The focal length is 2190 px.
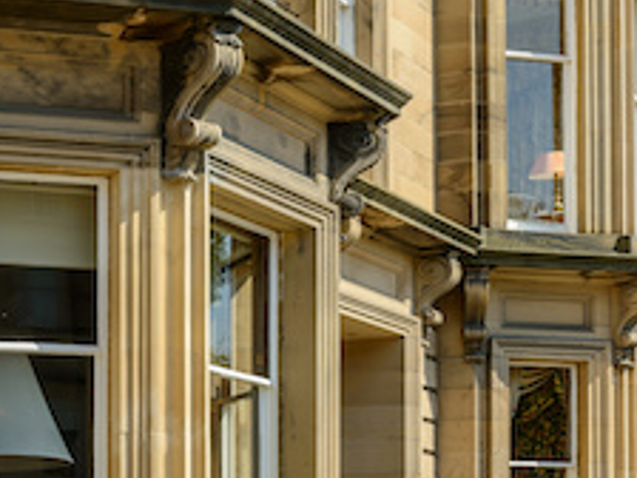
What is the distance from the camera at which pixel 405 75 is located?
1788 cm

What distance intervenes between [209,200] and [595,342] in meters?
7.55

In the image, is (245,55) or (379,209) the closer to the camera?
(245,55)

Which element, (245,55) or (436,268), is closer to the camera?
(245,55)

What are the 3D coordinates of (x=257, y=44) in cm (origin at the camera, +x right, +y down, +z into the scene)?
(-35, -110, 1242)

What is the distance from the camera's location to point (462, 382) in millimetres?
18581

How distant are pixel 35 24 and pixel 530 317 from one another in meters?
8.47

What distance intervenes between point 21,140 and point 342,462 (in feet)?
22.5

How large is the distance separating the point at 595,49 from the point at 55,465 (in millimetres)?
9076

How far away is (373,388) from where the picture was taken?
57.9ft

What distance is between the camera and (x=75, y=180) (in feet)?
38.8

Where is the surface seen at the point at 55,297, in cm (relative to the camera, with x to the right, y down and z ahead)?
(-142, 31, 1180)

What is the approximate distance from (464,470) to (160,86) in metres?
7.40

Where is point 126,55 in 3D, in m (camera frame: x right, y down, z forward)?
(-1.05, -1.00, 11.95)

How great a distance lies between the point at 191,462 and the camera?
38.9 ft

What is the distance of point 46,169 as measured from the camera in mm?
11631

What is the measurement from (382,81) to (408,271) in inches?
149

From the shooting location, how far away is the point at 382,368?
1767 cm

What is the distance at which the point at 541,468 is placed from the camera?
19.5 metres

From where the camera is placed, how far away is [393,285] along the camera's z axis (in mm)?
17427

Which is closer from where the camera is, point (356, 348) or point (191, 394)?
point (191, 394)
